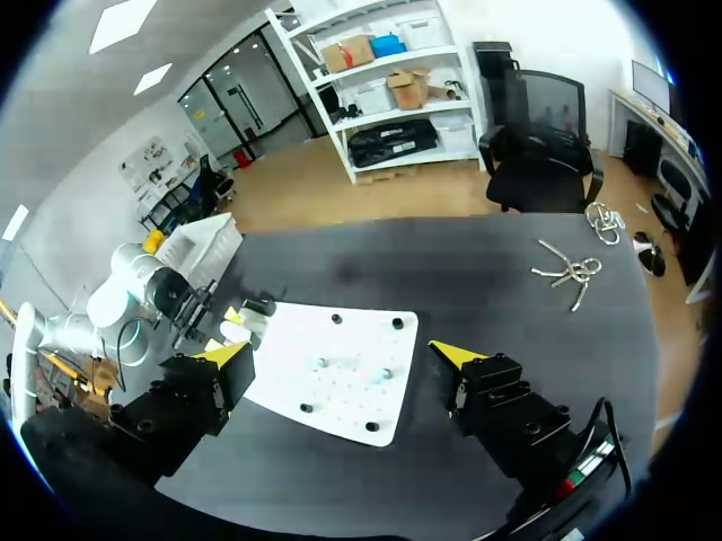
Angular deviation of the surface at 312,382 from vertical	90°
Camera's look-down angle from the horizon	46°
